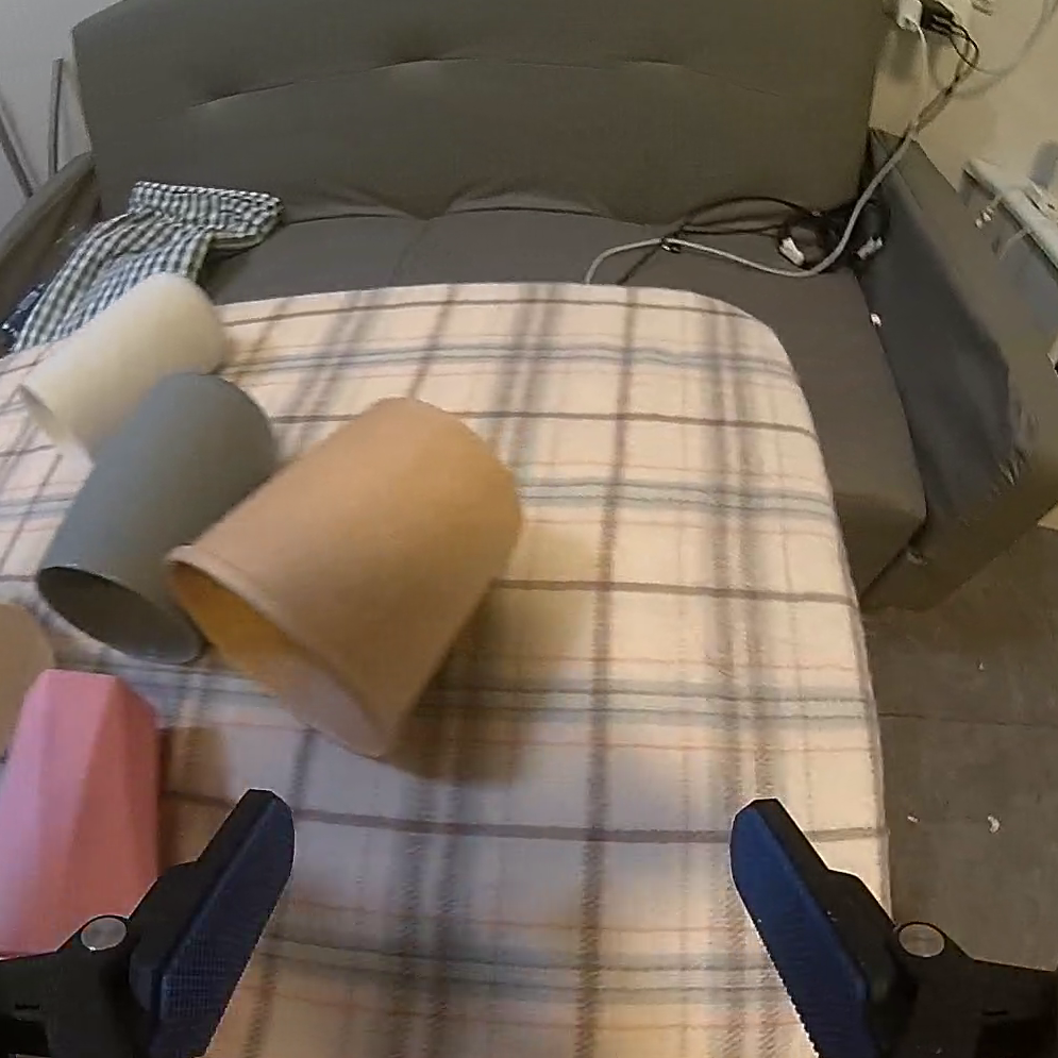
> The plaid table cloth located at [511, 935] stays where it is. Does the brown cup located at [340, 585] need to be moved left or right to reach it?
right
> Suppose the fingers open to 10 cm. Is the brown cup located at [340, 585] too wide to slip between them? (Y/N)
N
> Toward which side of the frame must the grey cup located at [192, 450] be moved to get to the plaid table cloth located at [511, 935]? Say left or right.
right
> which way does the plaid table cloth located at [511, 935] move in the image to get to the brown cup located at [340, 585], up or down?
up
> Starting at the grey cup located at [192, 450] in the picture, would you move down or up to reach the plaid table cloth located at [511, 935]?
down
